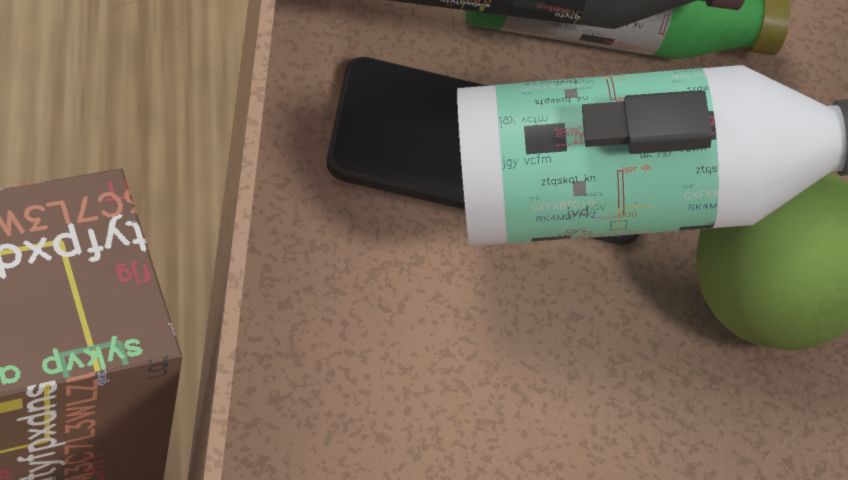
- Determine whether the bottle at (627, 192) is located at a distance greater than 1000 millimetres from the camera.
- no
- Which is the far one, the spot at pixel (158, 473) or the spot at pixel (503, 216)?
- the spot at pixel (503, 216)
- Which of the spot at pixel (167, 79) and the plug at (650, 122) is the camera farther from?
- the spot at pixel (167, 79)
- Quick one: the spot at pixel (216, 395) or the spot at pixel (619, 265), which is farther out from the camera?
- the spot at pixel (619, 265)
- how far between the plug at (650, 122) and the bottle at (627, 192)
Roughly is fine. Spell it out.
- thirty-one millimetres
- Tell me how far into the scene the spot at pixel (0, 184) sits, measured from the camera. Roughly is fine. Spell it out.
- six hundred sixteen millimetres
